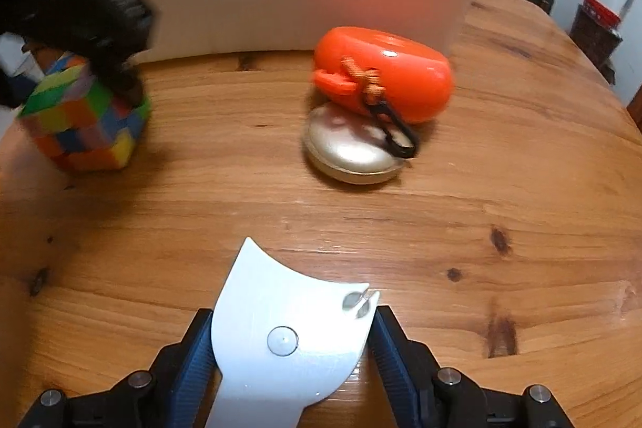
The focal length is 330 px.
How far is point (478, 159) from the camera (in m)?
0.161
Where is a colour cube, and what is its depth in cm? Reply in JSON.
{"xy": [84, 128], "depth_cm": 13.0}
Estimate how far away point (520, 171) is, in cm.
15.7
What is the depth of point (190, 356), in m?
0.089
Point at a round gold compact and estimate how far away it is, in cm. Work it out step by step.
Position in the image: (341, 142)
Endpoints: (304, 127), (400, 170)
Size in the image = sqrt((400 - 304)**2 + (170 - 127)**2) = 105 px
Actual size ~ 5.0 cm
Distance from the camera = focal length * actual size / size in the image = 330 * 5.0 / 105 = 15.7 cm
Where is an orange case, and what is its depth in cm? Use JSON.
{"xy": [414, 75], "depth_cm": 12.7}
